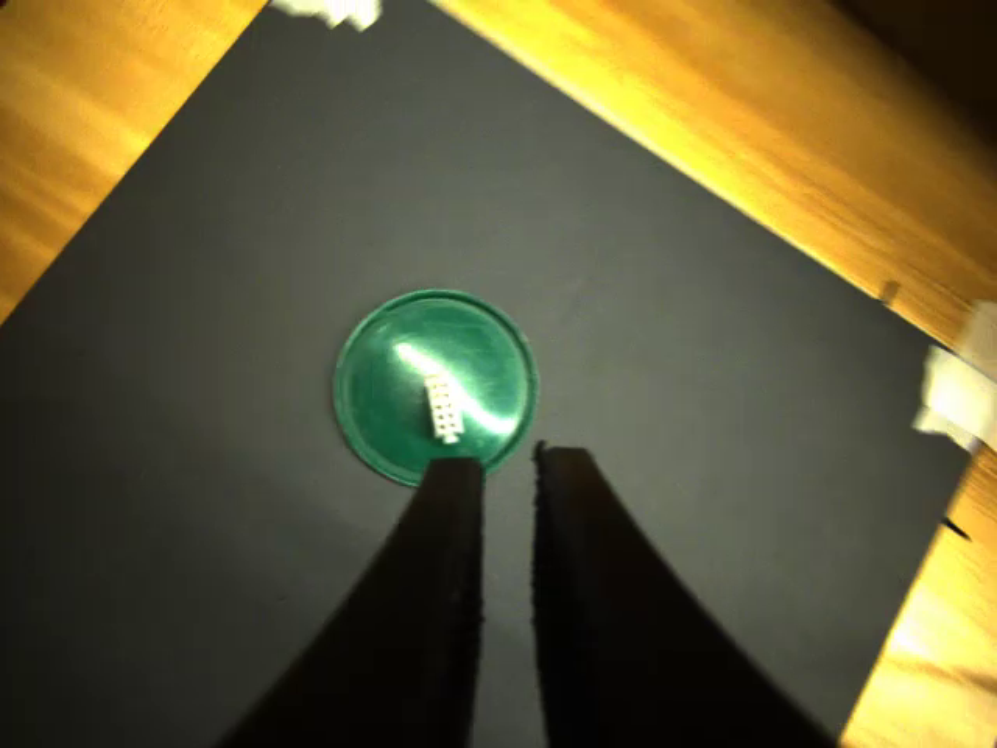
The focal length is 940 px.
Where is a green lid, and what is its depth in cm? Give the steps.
Position in the image: (477, 345)
Edge pixels: (334, 404), (535, 365)
Size in pixels = sqrt((535 - 334)^2 + (404 - 365)^2) = 205 px
Physical size ≈ 8.0 cm
Depth = focal length * physical size / size in pixels = 940 * 8.0 / 205 = 36.7 cm
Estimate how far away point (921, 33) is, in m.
0.411
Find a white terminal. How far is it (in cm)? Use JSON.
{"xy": [440, 409], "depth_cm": 36.3}
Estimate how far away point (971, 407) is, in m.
0.401
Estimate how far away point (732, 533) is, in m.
0.384
